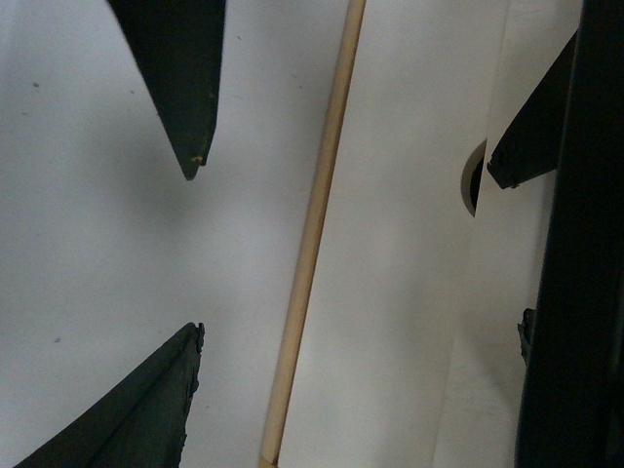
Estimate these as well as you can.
For the log: distance between the spot at pixel (38, 143) and the spot at pixel (306, 305) (metres)? -> They're about 0.153 metres apart.
How far does the camera sit from the spot at pixel (35, 416) (metres)? -> Roughly 0.159 metres.
Tell me which of the spot at pixel (109, 351) and the spot at pixel (306, 305) sits nearer to the lens. -> Looks like the spot at pixel (109, 351).
Does the spot at pixel (38, 143) lie beyond 0.07 metres of the camera? (yes/no) -> yes
If you stretched a string from the spot at pixel (92, 236) straight to the spot at pixel (109, 351), how long would it be (metres)? -> I'd say 0.053 metres.
How far away from the viewer does the spot at pixel (92, 236) sit (metres)? -> Looks like 0.168 metres.
